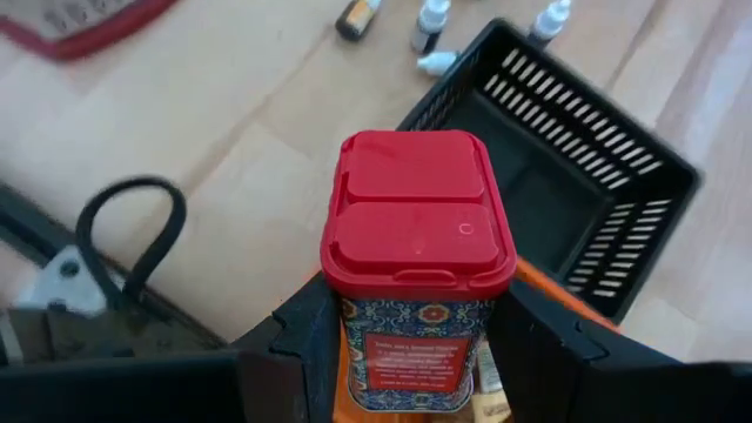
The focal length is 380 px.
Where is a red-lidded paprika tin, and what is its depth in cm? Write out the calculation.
Pixel: (418, 256)
Edges: (323, 270), (514, 270)
Size in pixels = 514 - 323 = 191 px
Physical size: about 4.1 cm
Depth = focal length * physical size / size in pixels = 380 * 4.1 / 191 = 8.2 cm
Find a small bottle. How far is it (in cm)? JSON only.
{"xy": [424, 35], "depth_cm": 25.5}
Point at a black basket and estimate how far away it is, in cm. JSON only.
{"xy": [596, 186], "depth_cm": 26.0}
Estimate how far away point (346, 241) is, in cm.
8.3
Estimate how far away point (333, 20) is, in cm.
26.8
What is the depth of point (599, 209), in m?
0.258
